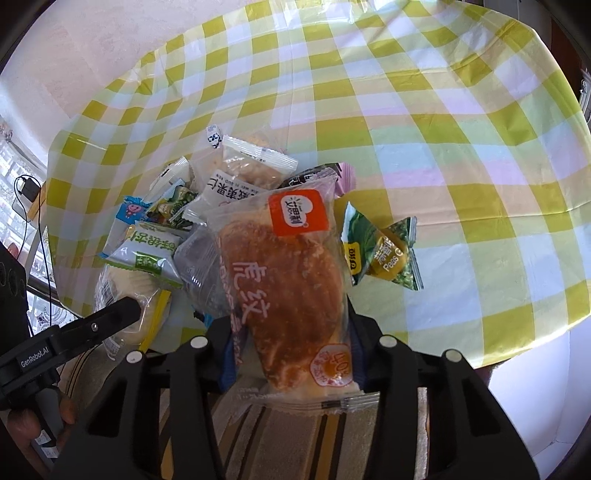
> What is the true 3D distance from the spot at pixel [301, 381] to the spot at pixel [433, 268] (mm)? Roughly is fine. Tell me briefly.
Straight line: 116 millimetres.
> Estimate how far the spot at pixel [326, 139] lies from the spot at pixel [265, 201] in the physical scene. [mm] Roughly is fine. Tell me briefly.
About 145 millimetres.
> Determine whether the spot at pixel [265, 201] or the spot at pixel [326, 139] is closer to the camera. Tell me briefly.
The spot at pixel [265, 201] is closer.
> Say the depth of the spot at pixel [301, 381]. [mm] Roughly is fine. Tell me briefly.
The depth is 82 millimetres.
> Say the depth of the spot at pixel [246, 191]. [mm] Roughly is fine. Tell me briefly.
157 millimetres, roughly.
> For my depth test, please say which of the spot at pixel [187, 183] and the spot at pixel [433, 268] is the farther object. Tell me briefly.
The spot at pixel [187, 183] sits farther back.
